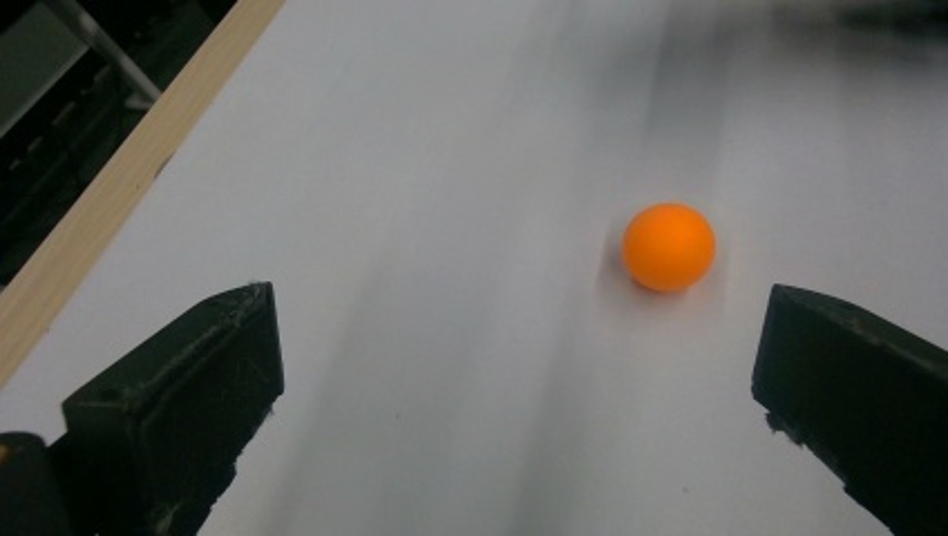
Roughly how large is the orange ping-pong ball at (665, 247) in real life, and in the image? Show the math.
Real span ≈ 3.8 cm
Opposite edges: (622, 247), (714, 247)
Apparent span = 714 − 622 = 92 px
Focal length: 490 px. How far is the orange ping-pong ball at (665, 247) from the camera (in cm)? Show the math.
Depth = focal length × real span ÷ apparent span = 490 × 3.8 ÷ 92 = 20.2 cm
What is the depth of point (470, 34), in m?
0.367
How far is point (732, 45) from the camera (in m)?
0.306
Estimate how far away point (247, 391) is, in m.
0.072
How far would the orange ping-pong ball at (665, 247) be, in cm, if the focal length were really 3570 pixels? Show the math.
Depth = focal length × real span ÷ apparent span = 3570 × 3.8 ÷ 92 = 147.5 cm
